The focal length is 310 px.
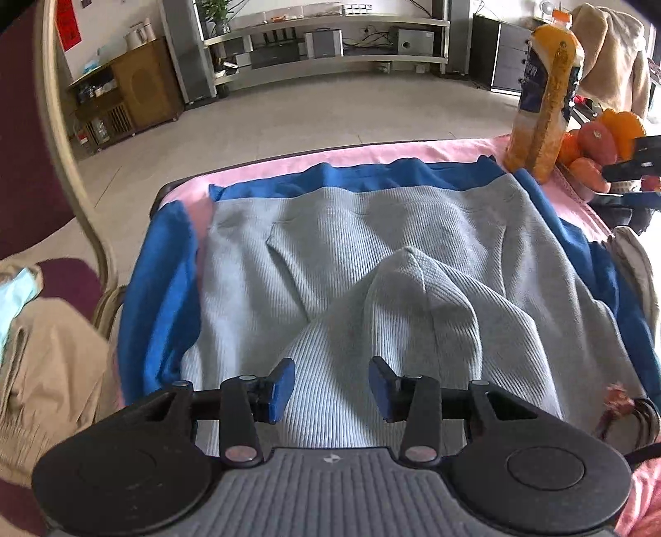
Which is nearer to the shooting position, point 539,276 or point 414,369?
point 414,369

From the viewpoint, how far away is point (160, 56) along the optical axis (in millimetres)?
1262

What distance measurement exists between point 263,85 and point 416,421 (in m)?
2.334

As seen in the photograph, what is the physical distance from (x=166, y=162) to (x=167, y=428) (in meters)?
1.609

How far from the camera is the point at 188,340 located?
0.258 metres

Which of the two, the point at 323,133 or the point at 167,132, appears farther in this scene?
the point at 167,132

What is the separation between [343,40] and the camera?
5.192ft

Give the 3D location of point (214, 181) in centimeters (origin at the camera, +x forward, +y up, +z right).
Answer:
(43.0, 17.0, -18.5)

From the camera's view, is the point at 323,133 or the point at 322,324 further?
the point at 323,133

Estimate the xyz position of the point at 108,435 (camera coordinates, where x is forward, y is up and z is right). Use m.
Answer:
(0.055, -0.036, -0.056)

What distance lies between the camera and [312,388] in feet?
0.713

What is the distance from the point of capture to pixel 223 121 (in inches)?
58.19

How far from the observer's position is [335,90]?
5.285 ft

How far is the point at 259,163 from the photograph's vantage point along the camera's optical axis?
44.6 cm

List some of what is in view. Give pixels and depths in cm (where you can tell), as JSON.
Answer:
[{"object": "long wall shelf", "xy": [330, 62], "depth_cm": 158.5}, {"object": "maroon chair", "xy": [24, 144]}]

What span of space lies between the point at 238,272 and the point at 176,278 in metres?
0.068

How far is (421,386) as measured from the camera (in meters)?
0.091

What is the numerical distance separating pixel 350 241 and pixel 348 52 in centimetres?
200.4
